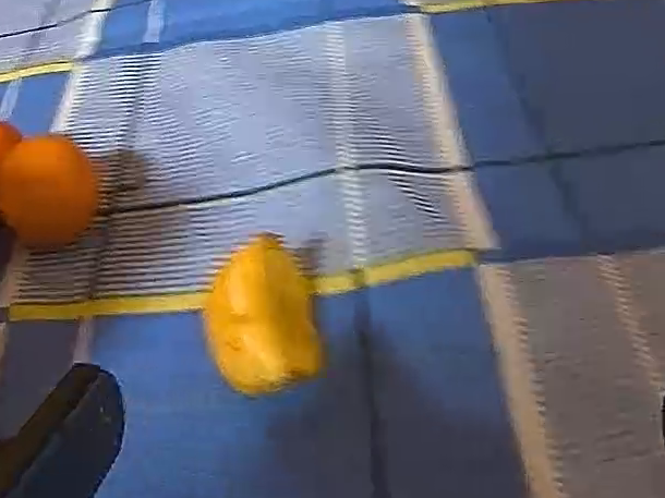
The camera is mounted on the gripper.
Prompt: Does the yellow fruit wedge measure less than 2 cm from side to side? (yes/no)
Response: no

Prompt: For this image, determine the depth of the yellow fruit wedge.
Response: 18.1 cm

